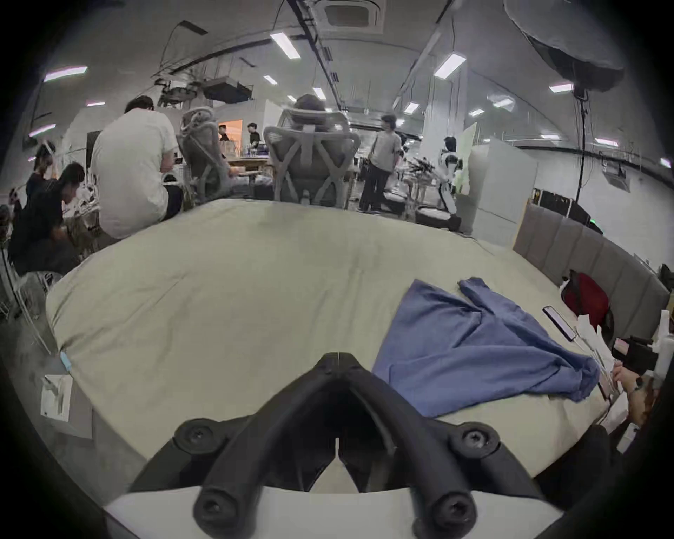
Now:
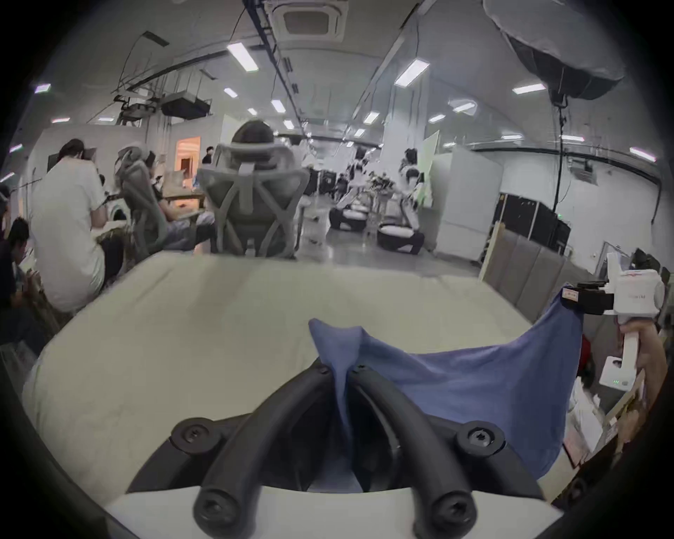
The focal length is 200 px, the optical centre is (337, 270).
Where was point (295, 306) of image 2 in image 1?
[352, 232]
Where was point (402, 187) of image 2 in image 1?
[441, 172]
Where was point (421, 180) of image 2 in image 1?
[460, 167]
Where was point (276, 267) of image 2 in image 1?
[331, 212]
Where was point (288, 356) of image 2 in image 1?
[349, 253]
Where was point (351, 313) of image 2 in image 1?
[399, 241]
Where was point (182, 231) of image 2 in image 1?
[241, 186]
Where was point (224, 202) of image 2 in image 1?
[286, 157]
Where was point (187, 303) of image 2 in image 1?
[255, 223]
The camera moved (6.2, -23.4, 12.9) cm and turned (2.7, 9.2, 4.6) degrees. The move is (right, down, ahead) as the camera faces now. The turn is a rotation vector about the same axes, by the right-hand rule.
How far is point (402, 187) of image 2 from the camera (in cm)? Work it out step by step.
Same point in image 1: (441, 172)
Lens distortion: too large to triangulate
Estimated depth ~ 254.7 cm
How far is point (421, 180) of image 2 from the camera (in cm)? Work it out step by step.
Same point in image 1: (460, 167)
Lens distortion: too large to triangulate
Estimated depth ~ 255.7 cm
